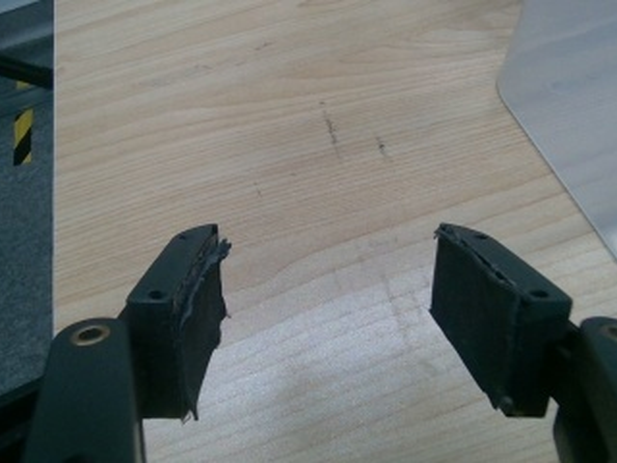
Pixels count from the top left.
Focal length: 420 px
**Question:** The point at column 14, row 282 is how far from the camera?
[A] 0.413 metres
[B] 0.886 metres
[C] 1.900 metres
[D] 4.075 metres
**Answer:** B

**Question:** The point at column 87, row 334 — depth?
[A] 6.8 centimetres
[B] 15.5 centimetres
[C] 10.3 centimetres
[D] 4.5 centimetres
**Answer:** A

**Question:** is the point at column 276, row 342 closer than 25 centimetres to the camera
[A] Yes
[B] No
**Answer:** A

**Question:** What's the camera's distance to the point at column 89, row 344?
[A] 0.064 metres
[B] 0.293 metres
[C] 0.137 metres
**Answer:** A

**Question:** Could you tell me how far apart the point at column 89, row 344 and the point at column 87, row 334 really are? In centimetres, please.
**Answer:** 0.5 centimetres

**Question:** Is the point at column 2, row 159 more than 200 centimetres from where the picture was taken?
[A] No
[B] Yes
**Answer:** A

